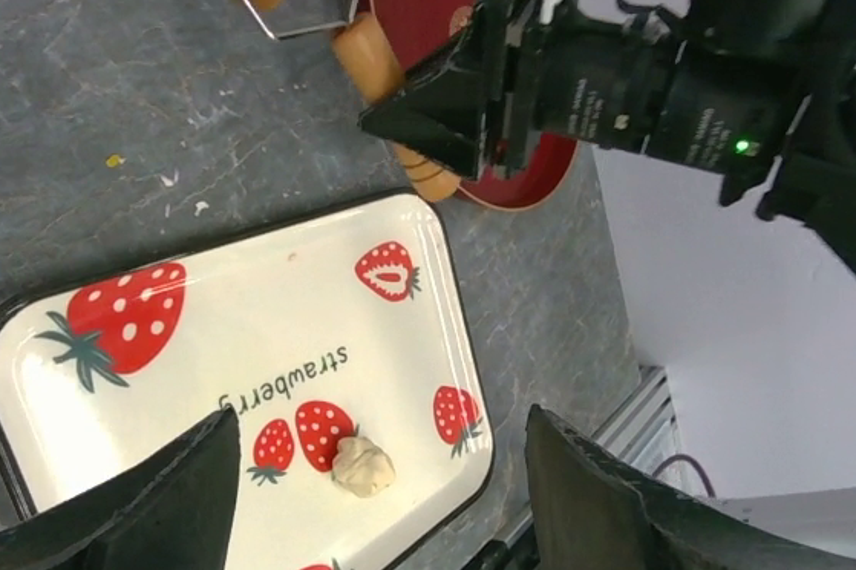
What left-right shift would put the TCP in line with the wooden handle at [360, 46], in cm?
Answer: Left 1.4 centimeters.
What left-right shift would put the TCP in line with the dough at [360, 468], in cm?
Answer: Left 1.9 centimeters.
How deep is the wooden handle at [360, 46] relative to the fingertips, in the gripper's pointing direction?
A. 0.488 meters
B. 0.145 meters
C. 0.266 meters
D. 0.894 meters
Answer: C.
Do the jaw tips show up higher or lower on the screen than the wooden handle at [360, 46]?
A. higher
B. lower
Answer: B.
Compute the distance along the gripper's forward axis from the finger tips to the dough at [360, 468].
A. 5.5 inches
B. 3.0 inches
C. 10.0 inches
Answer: A.
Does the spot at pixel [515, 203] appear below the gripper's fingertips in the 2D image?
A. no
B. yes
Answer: A.
